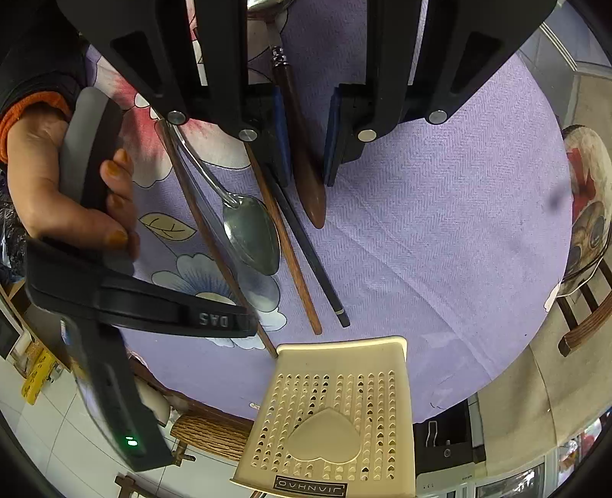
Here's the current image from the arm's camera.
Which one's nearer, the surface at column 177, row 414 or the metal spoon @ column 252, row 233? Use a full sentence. Comparing the surface at column 177, row 414 and the metal spoon @ column 252, row 233, the smaller distance from the camera belongs to the metal spoon @ column 252, row 233.
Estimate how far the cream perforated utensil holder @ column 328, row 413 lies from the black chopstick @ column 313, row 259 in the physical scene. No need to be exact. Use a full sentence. The actual distance between the black chopstick @ column 313, row 259 and the cream perforated utensil holder @ column 328, row 413 is close to 125 millimetres.
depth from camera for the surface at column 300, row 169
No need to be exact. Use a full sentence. The surface at column 300, row 169 lies at roughly 114 millimetres from the camera.
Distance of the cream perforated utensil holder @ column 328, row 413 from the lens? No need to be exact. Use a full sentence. Judging by eye, the cream perforated utensil holder @ column 328, row 413 is 149 millimetres from the camera.
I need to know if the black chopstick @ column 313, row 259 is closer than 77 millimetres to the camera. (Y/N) N
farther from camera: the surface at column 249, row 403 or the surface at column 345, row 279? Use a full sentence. Of the surface at column 249, row 403 and the surface at column 345, row 279, the more remote from the camera is the surface at column 249, row 403.
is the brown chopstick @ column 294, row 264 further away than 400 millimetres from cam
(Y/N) N
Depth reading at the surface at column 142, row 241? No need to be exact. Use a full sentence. The photo places the surface at column 142, row 241 at a depth of 184 millimetres.
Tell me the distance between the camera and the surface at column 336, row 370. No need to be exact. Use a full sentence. In this image, the depth of the surface at column 336, row 370 is roughly 186 millimetres.
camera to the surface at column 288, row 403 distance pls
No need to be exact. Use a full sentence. The distance between the lens and the surface at column 288, row 403 is 167 millimetres.
